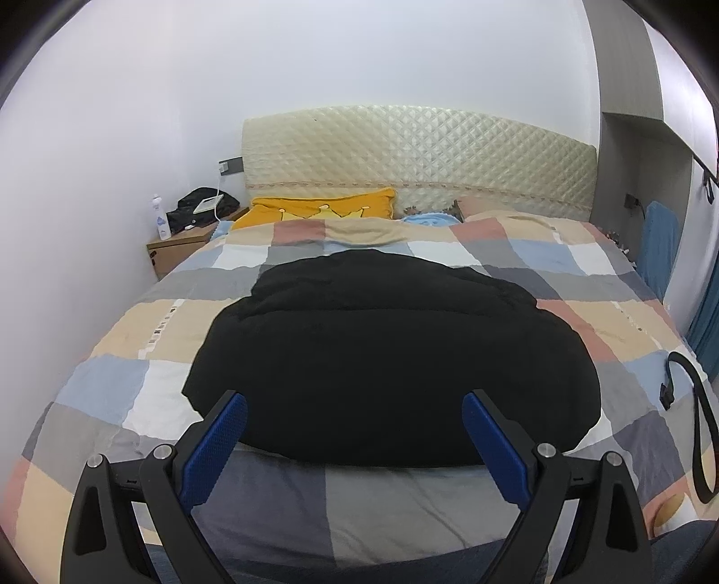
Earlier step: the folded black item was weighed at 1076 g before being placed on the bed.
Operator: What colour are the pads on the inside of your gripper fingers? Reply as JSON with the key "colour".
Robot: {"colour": "blue"}
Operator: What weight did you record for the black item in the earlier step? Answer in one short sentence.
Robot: The black item weighed 1076 g.
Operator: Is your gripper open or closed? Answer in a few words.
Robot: It is open
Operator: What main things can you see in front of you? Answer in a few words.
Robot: Bed, headboard, pillows, black padded item, nightstand, cabinet
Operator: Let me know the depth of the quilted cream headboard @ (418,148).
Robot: 989 millimeters
